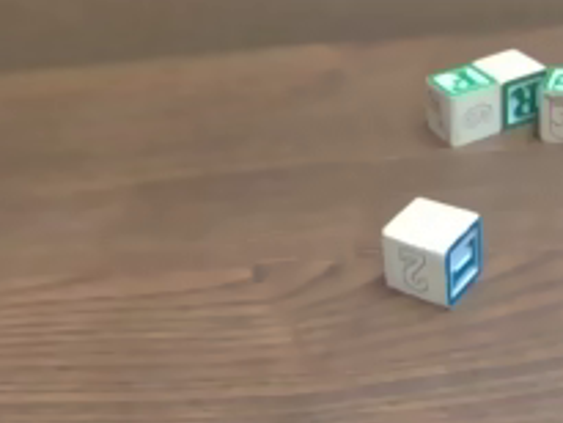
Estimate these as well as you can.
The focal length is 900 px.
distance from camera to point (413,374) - 13 inches
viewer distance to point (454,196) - 17 inches
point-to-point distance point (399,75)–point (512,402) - 11 inches
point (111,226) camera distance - 18 inches
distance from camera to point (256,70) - 24 inches
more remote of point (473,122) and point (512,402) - Point (473,122)
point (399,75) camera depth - 22 inches
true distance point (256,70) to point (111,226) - 7 inches
